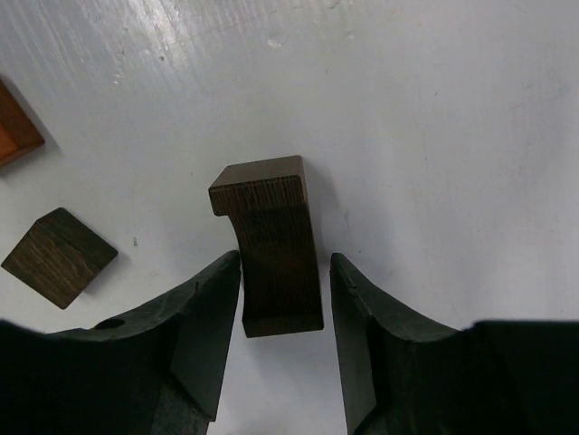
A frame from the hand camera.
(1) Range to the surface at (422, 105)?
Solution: Around 5.0 inches.
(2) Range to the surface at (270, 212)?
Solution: Around 4.7 inches.
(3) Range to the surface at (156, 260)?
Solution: Around 6.0 inches.
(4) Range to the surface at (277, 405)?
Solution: Around 7.3 inches.
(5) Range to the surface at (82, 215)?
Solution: Around 5.8 inches.
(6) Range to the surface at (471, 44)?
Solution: Around 4.7 inches.
